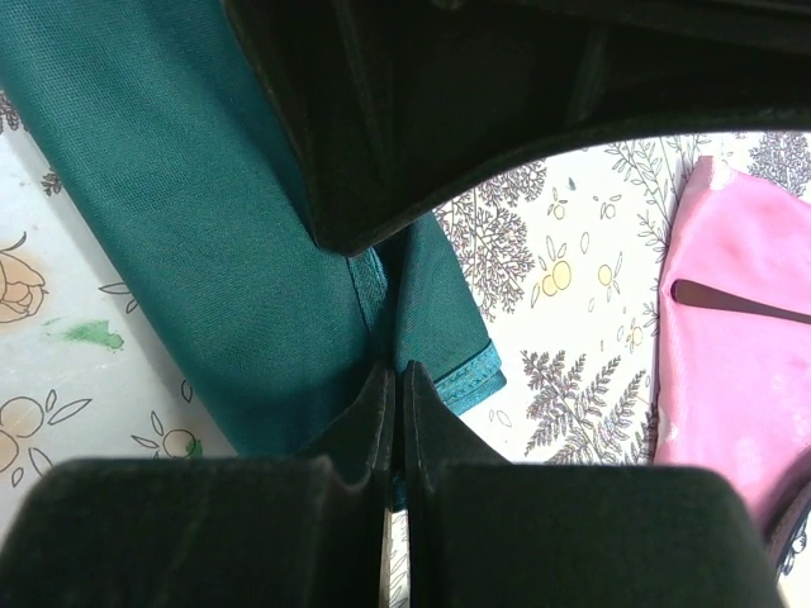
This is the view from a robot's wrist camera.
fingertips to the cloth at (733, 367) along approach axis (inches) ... 2.1
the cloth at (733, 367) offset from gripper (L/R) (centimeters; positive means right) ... 16.3
